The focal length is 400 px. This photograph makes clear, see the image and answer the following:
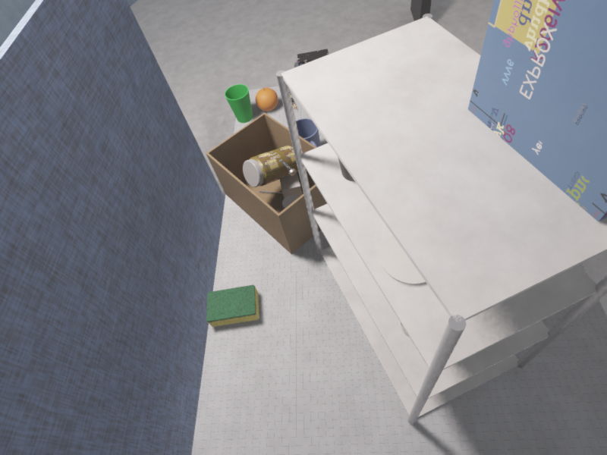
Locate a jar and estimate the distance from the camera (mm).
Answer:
(269, 166), 1000 mm

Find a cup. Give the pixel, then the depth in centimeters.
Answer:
[240,104], 126.4 centimeters

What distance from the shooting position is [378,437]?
75.8cm

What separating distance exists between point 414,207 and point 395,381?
515 millimetres

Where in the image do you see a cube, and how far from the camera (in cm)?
[290,186], 106.9 cm

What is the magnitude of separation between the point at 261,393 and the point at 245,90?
0.923 meters

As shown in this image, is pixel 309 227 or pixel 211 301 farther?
pixel 309 227

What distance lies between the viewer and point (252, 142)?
1.113m

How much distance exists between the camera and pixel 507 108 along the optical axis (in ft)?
1.385

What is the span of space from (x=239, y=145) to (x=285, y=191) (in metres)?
0.180

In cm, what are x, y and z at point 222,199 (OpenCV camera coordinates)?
(-39.3, -13.8, 193.0)

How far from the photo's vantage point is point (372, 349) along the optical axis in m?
0.851

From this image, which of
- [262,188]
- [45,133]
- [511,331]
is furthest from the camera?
[262,188]

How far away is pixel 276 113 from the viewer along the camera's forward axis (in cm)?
134.1

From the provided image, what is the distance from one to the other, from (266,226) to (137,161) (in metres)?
0.456

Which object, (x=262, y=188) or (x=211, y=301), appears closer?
(x=211, y=301)

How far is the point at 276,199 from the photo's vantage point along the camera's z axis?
112.3 cm

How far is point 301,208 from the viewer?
925 millimetres

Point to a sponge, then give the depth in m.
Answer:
(232, 305), 0.918 m

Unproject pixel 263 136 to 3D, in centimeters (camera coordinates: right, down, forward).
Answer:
(-11.3, -25.8, 113.0)

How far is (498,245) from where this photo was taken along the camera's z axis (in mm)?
378
